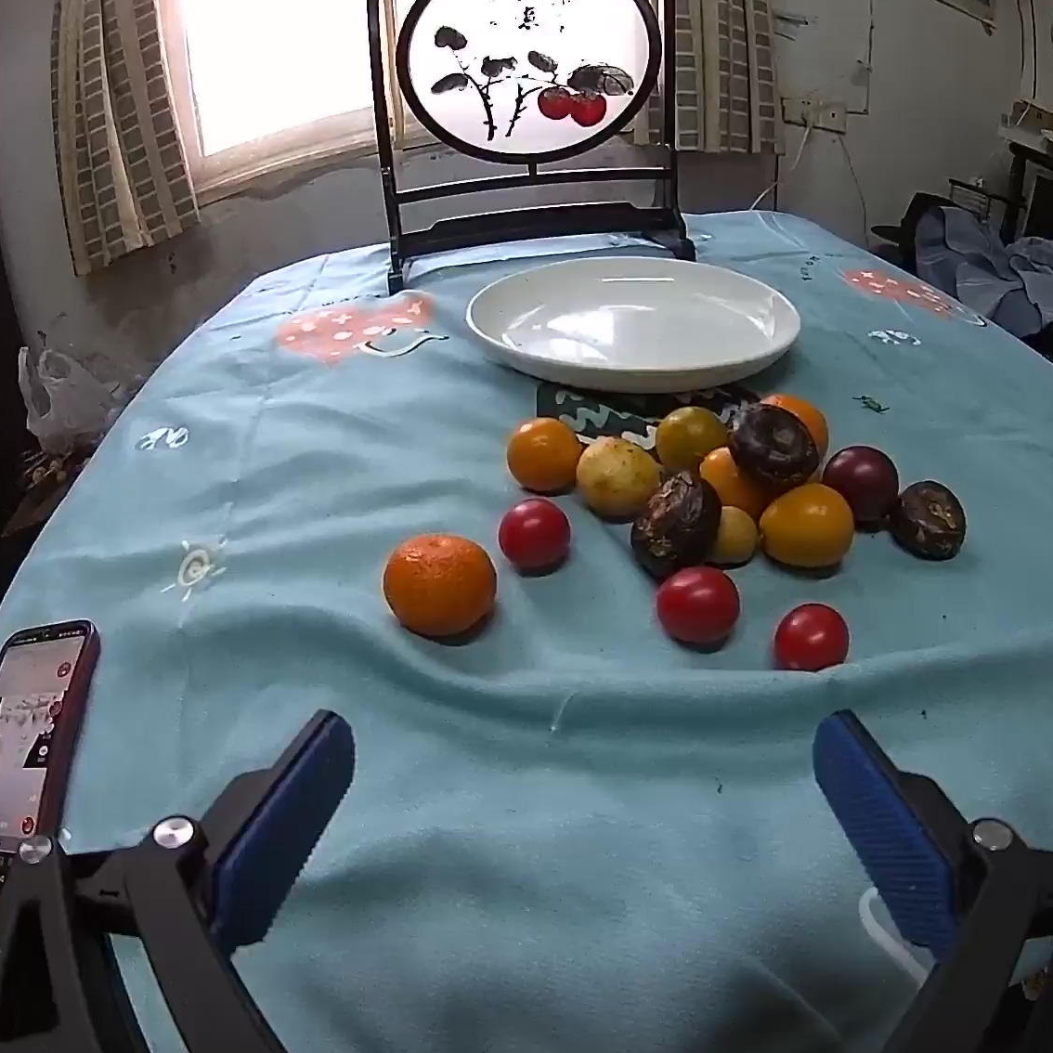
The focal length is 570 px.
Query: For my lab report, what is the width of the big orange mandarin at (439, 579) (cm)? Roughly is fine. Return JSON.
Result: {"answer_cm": 4}
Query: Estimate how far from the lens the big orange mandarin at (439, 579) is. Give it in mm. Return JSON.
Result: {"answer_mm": 207}
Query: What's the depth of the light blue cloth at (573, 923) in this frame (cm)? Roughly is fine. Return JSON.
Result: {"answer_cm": 13}
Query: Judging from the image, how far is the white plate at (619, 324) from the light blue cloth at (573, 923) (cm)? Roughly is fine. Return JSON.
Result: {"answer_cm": 42}
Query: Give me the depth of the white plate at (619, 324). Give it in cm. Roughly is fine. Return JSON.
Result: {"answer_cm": 44}
